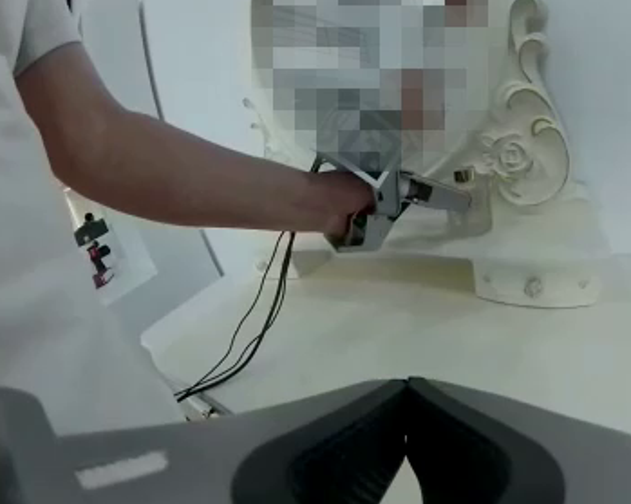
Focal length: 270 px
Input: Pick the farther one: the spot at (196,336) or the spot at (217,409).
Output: The spot at (196,336)
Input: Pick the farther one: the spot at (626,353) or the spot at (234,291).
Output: The spot at (234,291)
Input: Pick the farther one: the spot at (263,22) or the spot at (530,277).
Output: The spot at (263,22)
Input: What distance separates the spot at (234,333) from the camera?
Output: 51.3 cm
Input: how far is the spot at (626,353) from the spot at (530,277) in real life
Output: 14.9 cm
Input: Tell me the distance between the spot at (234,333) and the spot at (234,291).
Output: 18.4 cm
